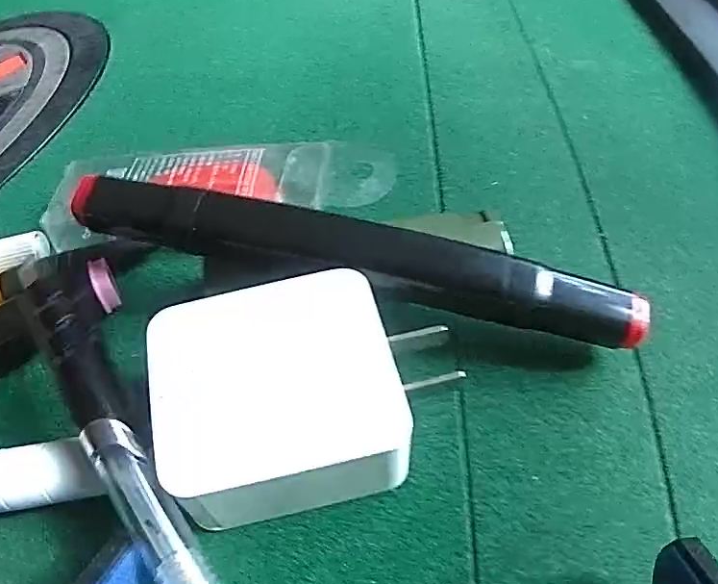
Q: How far back from the lens is the point at (583, 381)?
A: 13.7 cm
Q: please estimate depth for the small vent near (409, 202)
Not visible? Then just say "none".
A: none
Q: How far from the camera would you say the black red-capped marker near (361, 254) is? Not visible? Then just say "none".
A: 13.2 cm
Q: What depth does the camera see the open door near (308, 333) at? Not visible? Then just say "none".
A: none
